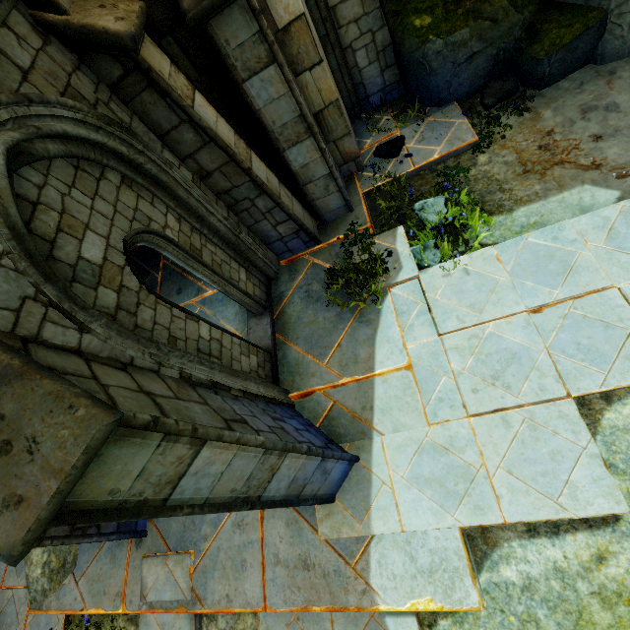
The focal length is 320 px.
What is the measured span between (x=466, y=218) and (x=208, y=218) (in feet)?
13.6

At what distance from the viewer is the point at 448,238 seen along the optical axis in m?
5.31

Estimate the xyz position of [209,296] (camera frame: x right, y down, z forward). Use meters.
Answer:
(-2.38, -0.41, 7.08)

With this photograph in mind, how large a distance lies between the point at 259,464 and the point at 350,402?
7.08ft

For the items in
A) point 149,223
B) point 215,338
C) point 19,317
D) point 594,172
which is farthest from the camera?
point 594,172

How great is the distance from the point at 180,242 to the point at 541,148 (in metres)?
5.96

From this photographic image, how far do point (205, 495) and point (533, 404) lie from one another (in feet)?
12.4

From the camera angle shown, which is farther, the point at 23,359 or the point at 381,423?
the point at 381,423

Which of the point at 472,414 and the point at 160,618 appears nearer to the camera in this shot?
the point at 472,414

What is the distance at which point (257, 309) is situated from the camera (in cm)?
585

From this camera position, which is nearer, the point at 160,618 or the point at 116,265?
the point at 116,265

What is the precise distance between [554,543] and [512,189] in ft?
16.2

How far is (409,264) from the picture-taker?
5227 millimetres

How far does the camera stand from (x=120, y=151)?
3533 millimetres

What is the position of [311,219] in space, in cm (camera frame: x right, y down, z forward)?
(-7, -193, 634)

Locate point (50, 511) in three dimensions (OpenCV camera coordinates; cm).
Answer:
(-131, 98, 156)

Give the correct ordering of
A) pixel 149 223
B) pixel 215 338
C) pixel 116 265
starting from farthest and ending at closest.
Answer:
pixel 215 338
pixel 149 223
pixel 116 265

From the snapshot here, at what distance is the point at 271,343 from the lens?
566cm

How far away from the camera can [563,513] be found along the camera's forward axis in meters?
3.37

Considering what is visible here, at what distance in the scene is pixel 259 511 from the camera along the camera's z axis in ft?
15.6

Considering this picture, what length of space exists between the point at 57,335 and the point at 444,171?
6.27 m

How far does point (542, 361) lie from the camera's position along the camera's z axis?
393cm

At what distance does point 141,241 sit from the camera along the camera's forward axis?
3.79 meters
